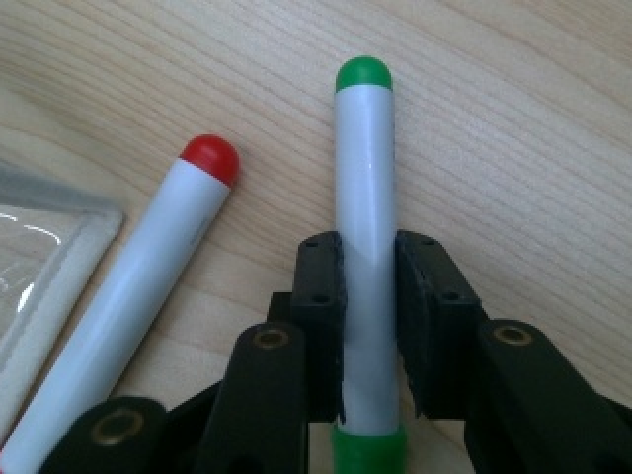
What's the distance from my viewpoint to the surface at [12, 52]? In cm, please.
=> about 12.7 cm
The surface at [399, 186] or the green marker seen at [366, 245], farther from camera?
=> the surface at [399, 186]
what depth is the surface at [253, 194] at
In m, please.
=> about 0.116 m
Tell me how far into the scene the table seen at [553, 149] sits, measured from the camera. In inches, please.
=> about 4.4 in
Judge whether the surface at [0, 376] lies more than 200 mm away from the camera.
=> no
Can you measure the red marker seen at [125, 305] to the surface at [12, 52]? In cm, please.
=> about 8.6 cm
